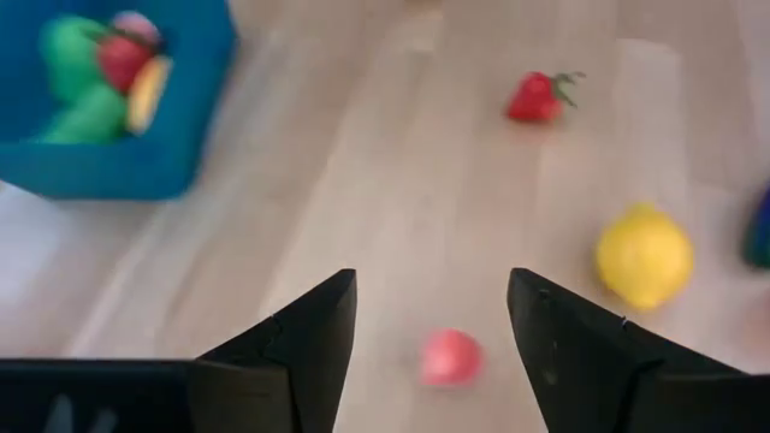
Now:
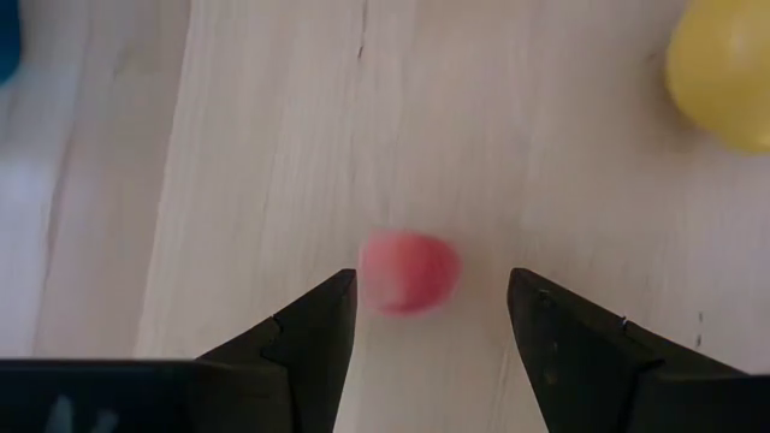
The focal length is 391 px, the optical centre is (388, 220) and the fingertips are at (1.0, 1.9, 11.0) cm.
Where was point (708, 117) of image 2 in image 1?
[617, 282]
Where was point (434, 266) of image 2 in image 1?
[467, 355]
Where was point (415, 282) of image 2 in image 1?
[456, 360]
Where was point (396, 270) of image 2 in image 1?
[443, 351]
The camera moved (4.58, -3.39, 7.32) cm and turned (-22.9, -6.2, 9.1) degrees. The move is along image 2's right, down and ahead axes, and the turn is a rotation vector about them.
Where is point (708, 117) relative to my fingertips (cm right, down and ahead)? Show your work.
In image 1: (617, 282)
Lens distortion: too large to triangulate
Estimated depth ≈ 11.1 cm
Right of the camera = (x - centre x) * depth / focal length = (708 - 388) * 11.1 / 391 = 9.1 cm
Down from the camera = (y - centre y) * depth / focal length = (117 - 220) * 11.1 / 391 = -2.9 cm
Offset = (right, down, depth) - fingertips = (9.1, -2.9, 11.1) - (1.0, 1.9, 11.0) = (8.1, -4.8, 0.1) cm
Between the fingers? no
